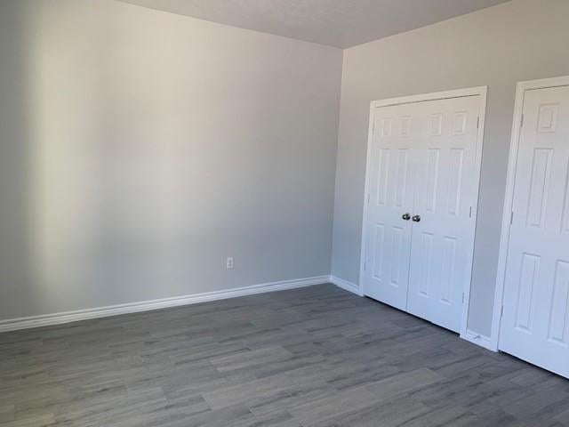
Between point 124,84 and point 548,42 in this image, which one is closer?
point 548,42

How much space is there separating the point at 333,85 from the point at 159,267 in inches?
108

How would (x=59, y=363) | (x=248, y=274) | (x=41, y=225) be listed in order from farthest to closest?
(x=248, y=274)
(x=41, y=225)
(x=59, y=363)

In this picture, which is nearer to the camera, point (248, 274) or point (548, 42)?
point (548, 42)

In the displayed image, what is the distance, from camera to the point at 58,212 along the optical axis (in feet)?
11.7

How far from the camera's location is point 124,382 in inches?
109

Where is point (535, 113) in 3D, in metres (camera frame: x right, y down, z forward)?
(1.81, -0.72, 3.07)

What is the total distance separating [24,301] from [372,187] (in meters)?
3.39

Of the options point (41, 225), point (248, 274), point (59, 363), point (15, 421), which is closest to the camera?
point (15, 421)

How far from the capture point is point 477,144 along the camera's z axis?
137 inches

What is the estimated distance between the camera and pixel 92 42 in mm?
3557

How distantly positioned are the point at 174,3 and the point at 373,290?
335cm

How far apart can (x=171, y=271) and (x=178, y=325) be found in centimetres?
61

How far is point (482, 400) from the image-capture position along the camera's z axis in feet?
8.86

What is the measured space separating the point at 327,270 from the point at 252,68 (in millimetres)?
2472

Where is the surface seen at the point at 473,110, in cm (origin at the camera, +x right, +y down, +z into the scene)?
(156, -85, 351)

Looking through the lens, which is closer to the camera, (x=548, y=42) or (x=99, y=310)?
(x=548, y=42)

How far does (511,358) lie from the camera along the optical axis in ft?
10.8

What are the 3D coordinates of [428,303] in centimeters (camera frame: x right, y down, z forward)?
(135, 84, 397)

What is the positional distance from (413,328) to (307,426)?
1822 millimetres

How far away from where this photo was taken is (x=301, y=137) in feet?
15.5

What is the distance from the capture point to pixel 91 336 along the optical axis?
3.42m

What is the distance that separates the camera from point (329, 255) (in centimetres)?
514
